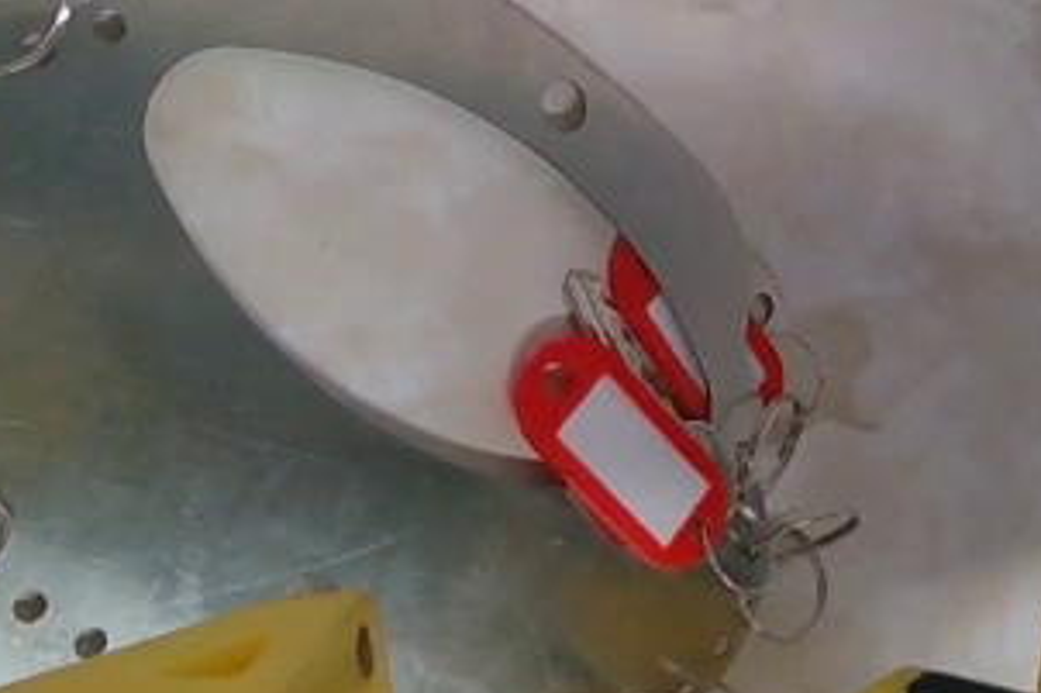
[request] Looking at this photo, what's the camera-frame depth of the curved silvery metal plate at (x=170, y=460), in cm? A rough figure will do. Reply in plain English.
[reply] The z-distance from the camera to the curved silvery metal plate at (x=170, y=460) is 19 cm.
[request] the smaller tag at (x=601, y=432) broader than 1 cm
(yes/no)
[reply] yes
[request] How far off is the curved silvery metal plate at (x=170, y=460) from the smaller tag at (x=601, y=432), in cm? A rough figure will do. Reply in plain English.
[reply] The vector from the smaller tag at (x=601, y=432) to the curved silvery metal plate at (x=170, y=460) has a length of 7 cm.
